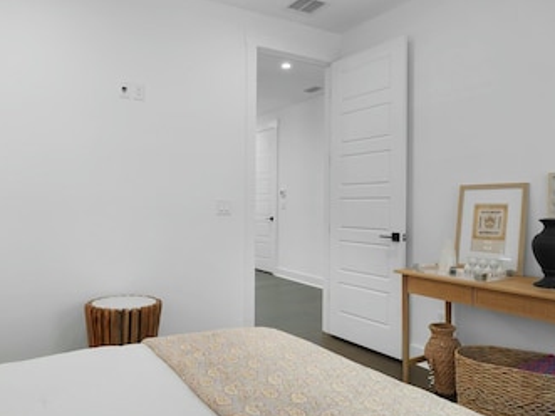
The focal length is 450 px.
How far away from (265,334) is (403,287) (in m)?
1.39

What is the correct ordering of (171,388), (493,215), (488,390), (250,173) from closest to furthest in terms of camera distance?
(171,388) → (488,390) → (493,215) → (250,173)

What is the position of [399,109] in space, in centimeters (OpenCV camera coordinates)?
(91, -74, 342)

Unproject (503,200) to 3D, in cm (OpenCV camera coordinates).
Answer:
(141, -5, 287)

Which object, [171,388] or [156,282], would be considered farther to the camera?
[156,282]

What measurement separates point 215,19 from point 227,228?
1.63m

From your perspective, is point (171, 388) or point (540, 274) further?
point (540, 274)

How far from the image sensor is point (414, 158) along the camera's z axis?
3.46m

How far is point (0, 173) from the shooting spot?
8.84ft

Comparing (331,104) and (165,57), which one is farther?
(331,104)

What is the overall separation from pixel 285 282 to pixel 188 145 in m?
3.79

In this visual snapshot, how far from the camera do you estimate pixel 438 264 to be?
3.09 metres

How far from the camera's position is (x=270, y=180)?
7.57 m

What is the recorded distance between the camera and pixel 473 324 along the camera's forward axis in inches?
121

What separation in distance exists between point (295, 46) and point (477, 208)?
6.50ft

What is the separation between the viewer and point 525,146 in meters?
2.79

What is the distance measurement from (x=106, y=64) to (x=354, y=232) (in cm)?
230

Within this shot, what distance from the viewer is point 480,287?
250 cm

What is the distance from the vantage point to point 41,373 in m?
1.49

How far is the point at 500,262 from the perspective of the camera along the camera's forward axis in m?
2.80

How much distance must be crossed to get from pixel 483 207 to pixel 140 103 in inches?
96.1

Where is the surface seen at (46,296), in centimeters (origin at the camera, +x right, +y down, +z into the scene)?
(-147, 56, 283)

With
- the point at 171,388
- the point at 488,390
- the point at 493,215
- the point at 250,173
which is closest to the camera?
the point at 171,388
